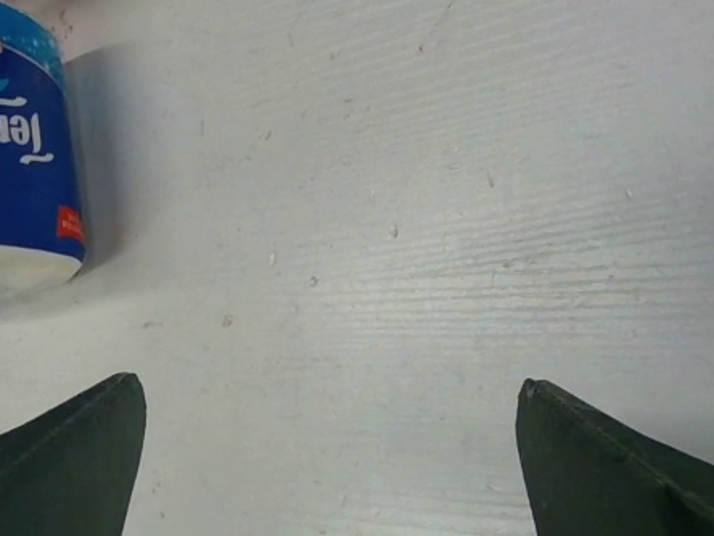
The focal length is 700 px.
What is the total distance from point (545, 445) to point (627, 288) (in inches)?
4.30

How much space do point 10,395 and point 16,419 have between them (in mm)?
13

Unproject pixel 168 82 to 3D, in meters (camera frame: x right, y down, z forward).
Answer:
(-0.086, -0.083, 0.318)

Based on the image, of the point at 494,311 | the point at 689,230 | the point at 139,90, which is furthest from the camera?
the point at 139,90

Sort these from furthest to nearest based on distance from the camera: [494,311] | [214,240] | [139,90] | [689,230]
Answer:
[139,90]
[214,240]
[494,311]
[689,230]

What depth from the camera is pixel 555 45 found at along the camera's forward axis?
24.0cm

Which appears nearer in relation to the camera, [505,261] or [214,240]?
[505,261]

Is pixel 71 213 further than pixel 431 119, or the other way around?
pixel 71 213

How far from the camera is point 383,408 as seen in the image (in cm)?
25.3

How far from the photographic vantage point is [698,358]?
8.22 inches

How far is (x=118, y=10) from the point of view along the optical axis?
337mm

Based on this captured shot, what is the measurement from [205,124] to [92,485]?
8.46 inches

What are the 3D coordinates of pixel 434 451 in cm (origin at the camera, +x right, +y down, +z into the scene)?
(2.7, 6.4, 24.2)

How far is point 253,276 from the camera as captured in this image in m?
0.285

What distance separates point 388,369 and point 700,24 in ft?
0.494

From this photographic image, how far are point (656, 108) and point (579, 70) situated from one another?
28mm

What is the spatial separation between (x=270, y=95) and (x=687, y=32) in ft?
0.508

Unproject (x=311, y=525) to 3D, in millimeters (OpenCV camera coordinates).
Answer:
(-17, 98, 260)

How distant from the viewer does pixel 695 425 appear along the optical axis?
20.7 centimetres

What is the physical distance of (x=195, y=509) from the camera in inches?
11.22

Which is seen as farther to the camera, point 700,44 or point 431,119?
point 431,119

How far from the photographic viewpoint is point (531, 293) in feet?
0.766

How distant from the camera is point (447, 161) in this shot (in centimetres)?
25.3
